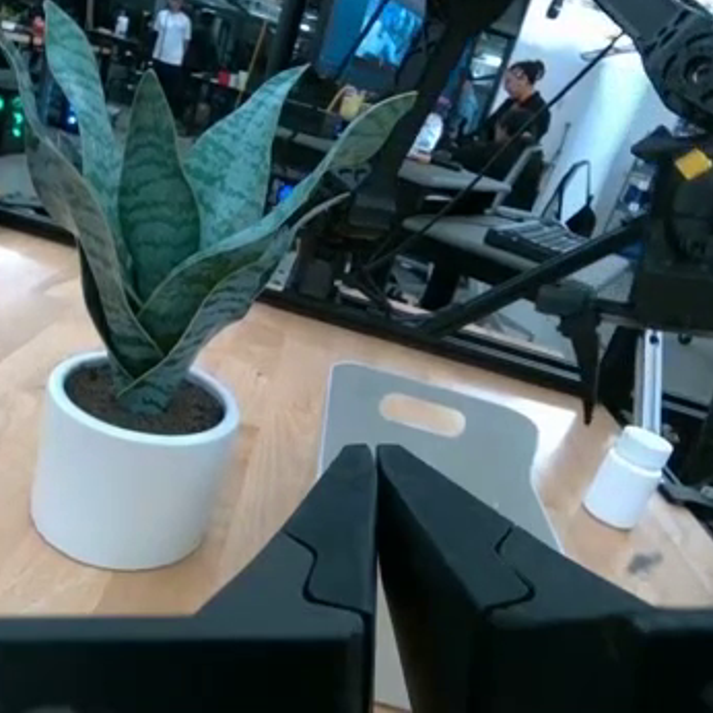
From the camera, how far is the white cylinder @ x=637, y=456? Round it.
Around 48cm.
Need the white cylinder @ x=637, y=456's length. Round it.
Around 8cm.
